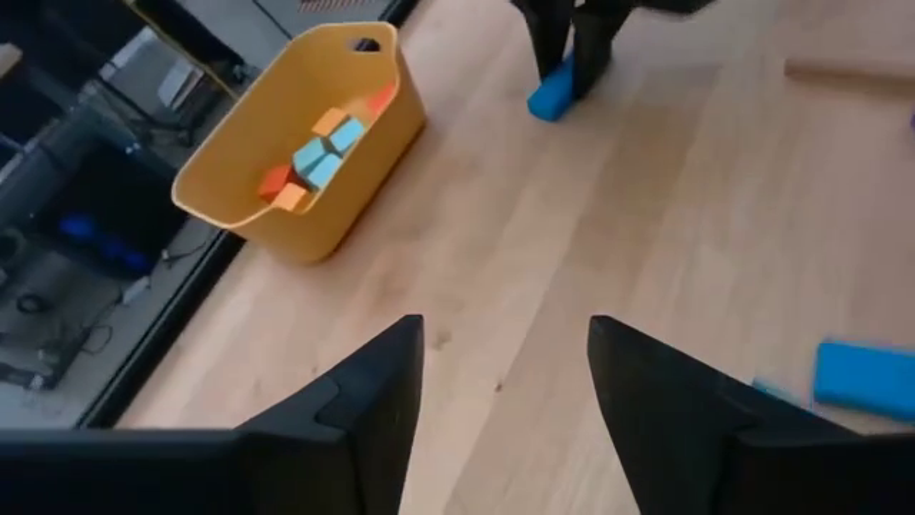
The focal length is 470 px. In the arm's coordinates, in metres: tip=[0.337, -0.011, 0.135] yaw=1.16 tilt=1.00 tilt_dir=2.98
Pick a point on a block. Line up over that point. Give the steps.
Block: at (865, 374)
Going straight down, the gripper lands at: (594, 463)
Offset right in the image ≈ 0.114 m
Offset up in the image ≈ 0.020 m
Image right, in the arm's axes = (cos(yaw), sin(yaw)) = (cos(1.16), sin(1.16)) = (0.399, 0.917)
Image up, in the arm's axes = (-sin(yaw), cos(yaw)) = (-0.917, 0.399)
Move = offset right · image right + offset up · image up = 0.114 · (0.399, 0.917) + 0.020 · (-0.917, 0.399) = (0.027, 0.113) m
Goal = tip + move = (0.337, -0.011) + (0.027, 0.113) = (0.364, 0.102) m
Distance to move = √(0.027² + 0.113²) = 0.116 m
Lined up before the move (within 0.02 m)? 0.116 ≥ 0.02, so no
